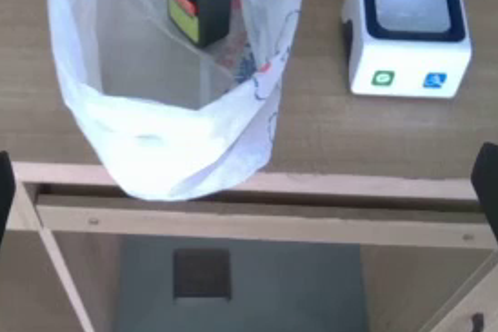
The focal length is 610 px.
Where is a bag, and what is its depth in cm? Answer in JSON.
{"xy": [119, 44], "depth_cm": 58.3}
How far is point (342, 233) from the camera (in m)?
0.617
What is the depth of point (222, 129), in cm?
44.0
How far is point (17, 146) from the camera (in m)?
0.522
